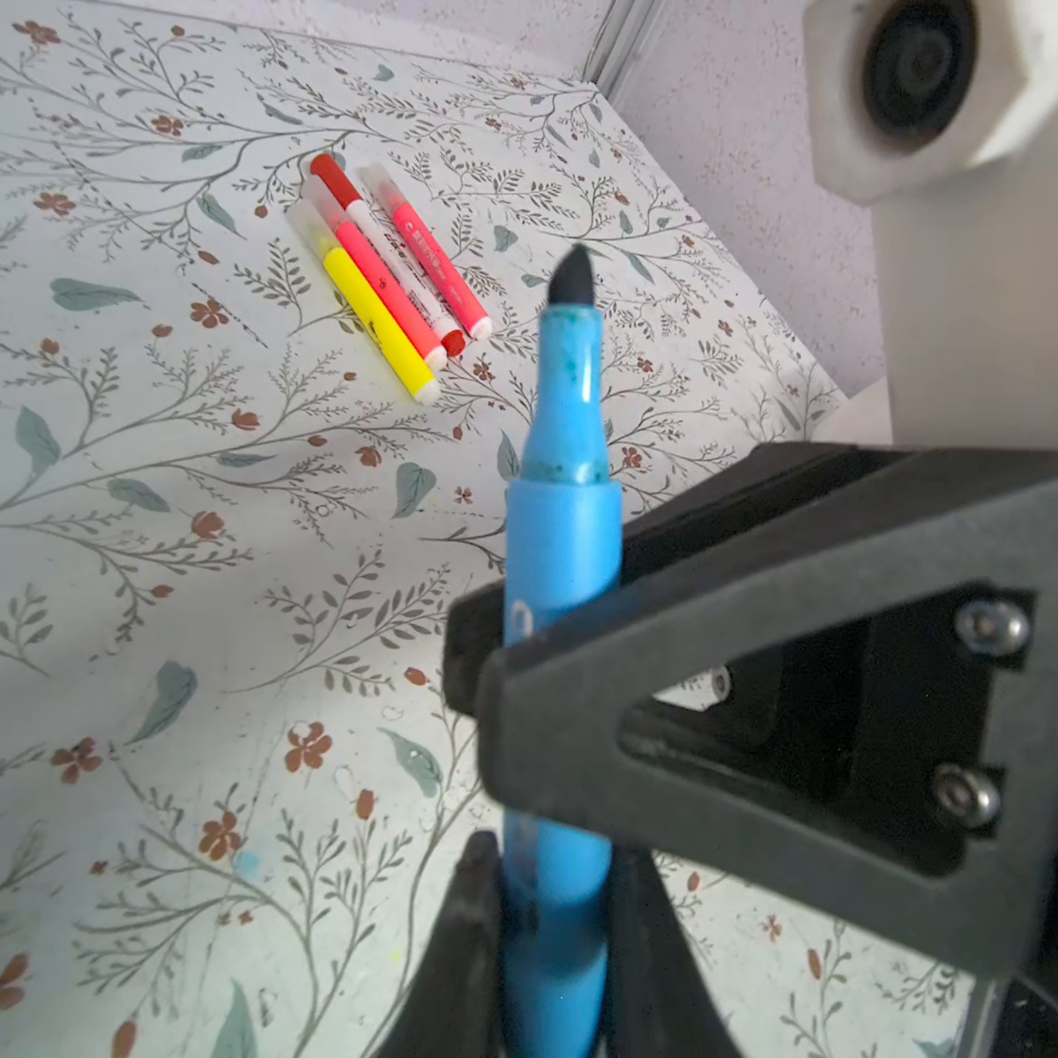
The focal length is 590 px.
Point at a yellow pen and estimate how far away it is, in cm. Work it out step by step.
Position in the image: (307, 222)
Endpoints: (293, 204), (433, 400)
Size in pixels = √((433 - 293)² + (400 - 204)²) = 241 px
Real size ≈ 14.2 cm
Depth = focal length · real size / size in pixels = 590 · 14.2 / 241 = 34.8 cm
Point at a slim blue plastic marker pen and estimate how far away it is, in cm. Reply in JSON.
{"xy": [566, 497], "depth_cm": 7.1}
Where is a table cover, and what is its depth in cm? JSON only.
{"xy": [130, 531], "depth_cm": 22.8}
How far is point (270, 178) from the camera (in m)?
0.353
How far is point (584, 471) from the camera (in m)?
0.072
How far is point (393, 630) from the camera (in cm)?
25.7
